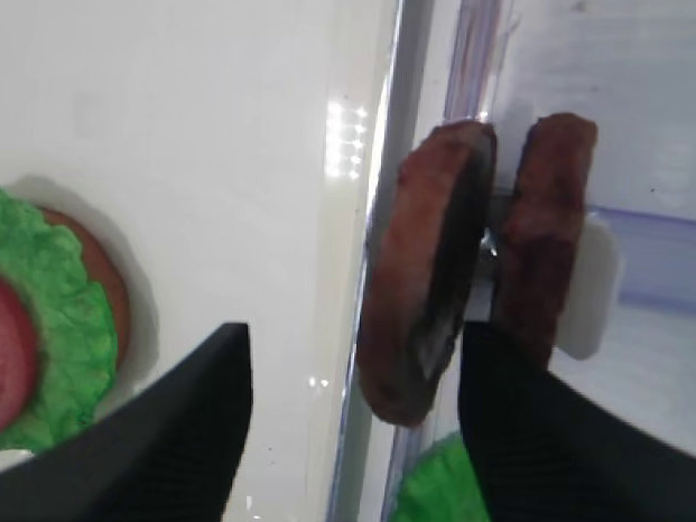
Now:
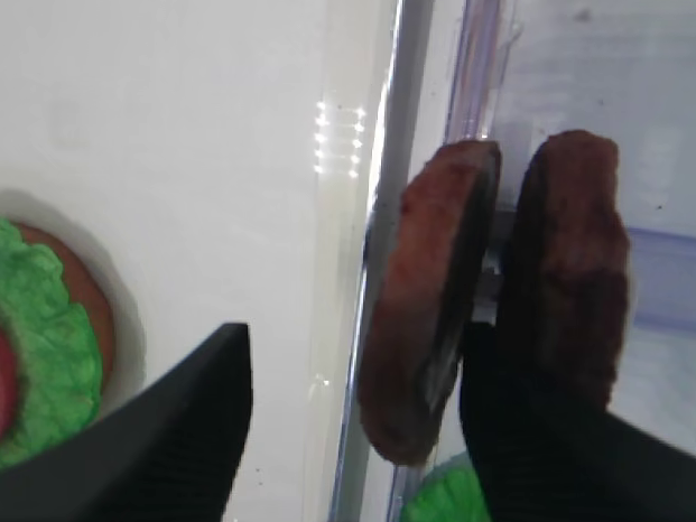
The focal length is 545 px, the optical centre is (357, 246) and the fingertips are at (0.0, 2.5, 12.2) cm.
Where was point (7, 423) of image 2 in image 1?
[27, 397]
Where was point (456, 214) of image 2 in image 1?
[448, 185]
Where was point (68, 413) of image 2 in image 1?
[85, 387]
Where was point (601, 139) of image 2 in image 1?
[585, 121]
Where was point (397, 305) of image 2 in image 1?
[392, 269]
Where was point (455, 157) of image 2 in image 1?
[449, 134]
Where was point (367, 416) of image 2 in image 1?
[365, 377]
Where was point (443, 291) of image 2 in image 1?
[434, 256]
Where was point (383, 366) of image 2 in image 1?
[379, 325]
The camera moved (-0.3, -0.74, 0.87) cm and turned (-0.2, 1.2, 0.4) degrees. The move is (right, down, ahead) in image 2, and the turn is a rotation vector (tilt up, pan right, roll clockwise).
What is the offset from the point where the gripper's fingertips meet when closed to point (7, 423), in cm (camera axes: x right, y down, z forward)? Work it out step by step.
In image 1: (27, 397)
Lens distortion: small
Without the rotation = (27, 397) rotated by (0.2, -1.2, -0.4) degrees = (13, 399)
Parallax in y = 399 - 423 = -24 px
Pixels from centre = 399 - 246 = 153 px
Depth = (focal length * move down - pixels from centre * move ahead) / parallax = (545 * (-0.74) - 153 * 0.87) / (-24) = (-403.3 - 133.11) / (-24) = -536.41 / (-24) = 22.4 cm
Right of the camera = (x - centre x) * depth / focal length = (7 - 357) * 22.4 / 545 = -14.4 cm
Down from the camera = (y - centre y) * depth / focal length = (423 - 246) * 22.4 / 545 = 7.3 cm
From the fingertips = (right, down, depth) - fingertips = (-14.4, 7.3, 22.4) - (0.0, 2.5, 12.2) = (-14.4, 4.8, 10.2) cm
Would closing now pinch that exact spot? no
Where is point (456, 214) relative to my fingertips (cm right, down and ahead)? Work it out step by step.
In image 1: (448, 185)
Lens distortion: small
Without the rotation = (448, 185) rotated by (0.2, -1.2, -0.4) degrees = (436, 183)
Parallax in y = 183 - 214 = -31 px
Pixels from centre = 183 - 246 = -63 px
Depth = (focal length * move down - pixels from centre * move ahead) / parallax = (545 * (-0.74) - (-63) * 0.87) / (-31) = (-403.3 - (-54.81)) / (-31) = -348.49 / (-31) = 11.2 cm
Right of the camera = (x - centre x) * depth / focal length = (456 - 357) * 11.2 / 545 = 2.0 cm
Down from the camera = (y - centre y) * depth / focal length = (214 - 246) * 11.2 / 545 = -0.7 cm
From the fingertips = (right, down, depth) - fingertips = (2.0, -0.7, 11.2) - (0.0, 2.5, 12.2) = (2.0, -3.2, -1.0) cm
Would closing now pinch that exact spot? no
